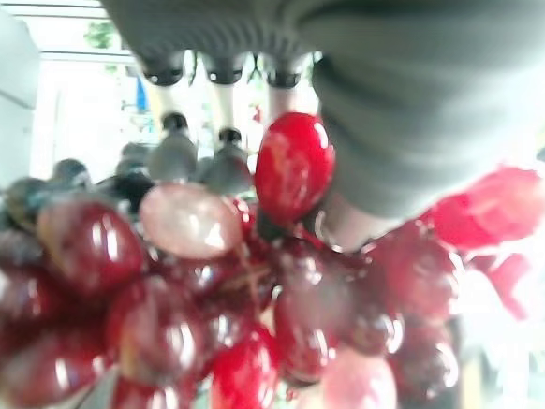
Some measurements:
Question: Please determine how far apart the spot at pixel (125, 350) and the spot at pixel (161, 51) are.
[a] 2 inches
[b] 4 inches
Answer: b

Question: i need the depth for the spot at pixel (473, 149)
[a] 6 inches
[b] 3 inches
Answer: b

Question: Estimate the camera's range to the spot at pixel (12, 374).
[a] 7 inches
[b] 4 inches
[c] 14 inches
Answer: b

Question: Is the distance from the camera to the spot at pixel (125, 350) smaller than the distance from the camera to the spot at pixel (269, 200)?
[a] Yes
[b] No
Answer: a

Question: What's the distance to the spot at pixel (161, 51) from the camera position?
[a] 4 inches
[b] 2 inches
Answer: a

Question: How far off is the spot at pixel (349, 137) from whoever took this picture?
[a] 3 inches
[b] 6 inches
Answer: a

Question: Does the spot at pixel (525, 103) sit beyond the 5 inches mark from the camera?
[a] No
[b] Yes
Answer: a

